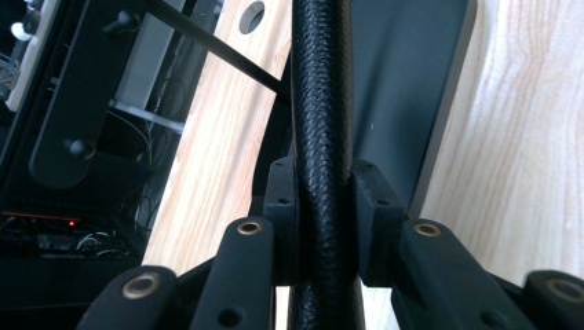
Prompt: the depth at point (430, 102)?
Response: 23.0 centimetres

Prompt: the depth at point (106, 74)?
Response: 17.6 centimetres

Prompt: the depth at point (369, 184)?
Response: 8.8 centimetres

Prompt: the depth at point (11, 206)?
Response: 131.1 centimetres

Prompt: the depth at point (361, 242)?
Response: 8.5 centimetres

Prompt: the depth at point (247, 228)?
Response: 7.5 centimetres

